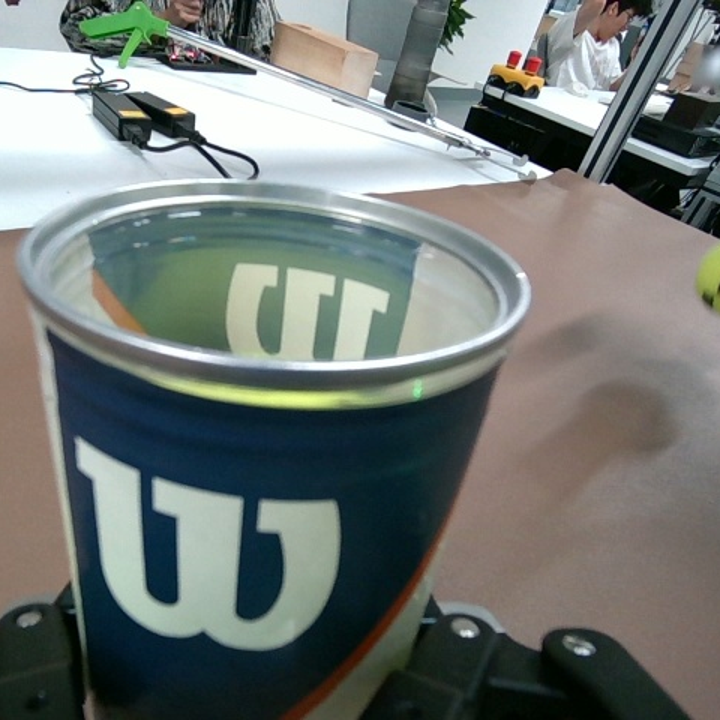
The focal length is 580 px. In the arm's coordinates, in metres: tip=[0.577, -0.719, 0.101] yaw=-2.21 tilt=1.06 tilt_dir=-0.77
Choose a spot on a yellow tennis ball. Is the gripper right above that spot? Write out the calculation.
Yellow tennis ball: at (716, 261)
Where the gripper would land: below the picture
Error right in the picture ≈ 0.313 m
Error up in the picture ≈ 0.273 m
Picture right, in the arm's axes = (cos(yaw), sin(yaw)) = (cos(-2.21), sin(-2.21)) = (-0.597, -0.803)
Picture up, in the arm's axes = (-sin(yaw), cos(yaw)) = (0.803, -0.597)
Move = error right × picture right + error up × picture up = 0.313 × (-0.597, -0.803) + 0.273 × (0.803, -0.597) = (0.032, -0.414) m
New position = tip + move = (0.577, -0.719) + (0.032, -0.414) = (0.609, -1.133) m
Distance to move = √(0.032² + (-0.414)²) = 0.415 m
Lined up (within 0.02 m)? 0.415 ≥ 0.02, so no
